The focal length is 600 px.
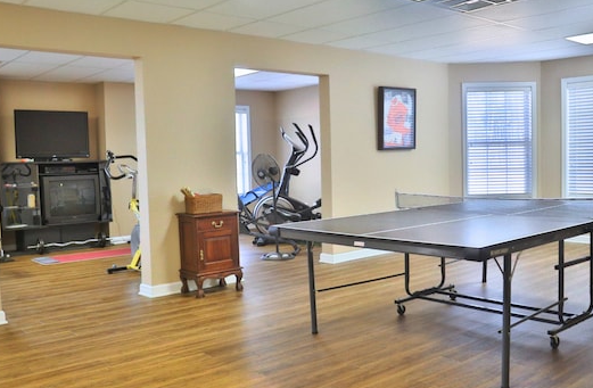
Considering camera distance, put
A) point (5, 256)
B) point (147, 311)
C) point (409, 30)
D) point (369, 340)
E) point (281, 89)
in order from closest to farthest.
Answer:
point (369, 340), point (147, 311), point (409, 30), point (5, 256), point (281, 89)

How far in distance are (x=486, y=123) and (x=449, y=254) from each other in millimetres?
5735

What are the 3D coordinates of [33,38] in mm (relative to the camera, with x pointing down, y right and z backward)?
(-1197, -2016, -4647)

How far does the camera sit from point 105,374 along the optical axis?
3414 millimetres

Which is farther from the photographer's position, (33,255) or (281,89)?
(281,89)

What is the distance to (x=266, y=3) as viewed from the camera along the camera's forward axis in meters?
4.66

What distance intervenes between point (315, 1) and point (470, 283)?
9.29 feet

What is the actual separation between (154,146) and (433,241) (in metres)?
3.09

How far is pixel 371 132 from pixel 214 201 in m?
2.48

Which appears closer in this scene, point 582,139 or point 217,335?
point 217,335

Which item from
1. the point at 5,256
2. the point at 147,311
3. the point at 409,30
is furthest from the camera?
the point at 5,256

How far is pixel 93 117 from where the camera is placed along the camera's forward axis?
29.9 feet

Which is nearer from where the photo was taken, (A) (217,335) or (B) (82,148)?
(A) (217,335)

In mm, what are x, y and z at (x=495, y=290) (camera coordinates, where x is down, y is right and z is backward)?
(836, 1721, -5106)

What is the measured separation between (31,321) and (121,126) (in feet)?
16.1

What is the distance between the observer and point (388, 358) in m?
3.51

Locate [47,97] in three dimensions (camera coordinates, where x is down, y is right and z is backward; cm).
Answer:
(-139, -359, -870)

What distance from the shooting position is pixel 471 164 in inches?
321

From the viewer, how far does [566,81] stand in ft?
25.6

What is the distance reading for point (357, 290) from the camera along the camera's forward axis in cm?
530

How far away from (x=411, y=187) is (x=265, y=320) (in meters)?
3.75

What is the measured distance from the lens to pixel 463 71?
8020 millimetres

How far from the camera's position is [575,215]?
390 cm
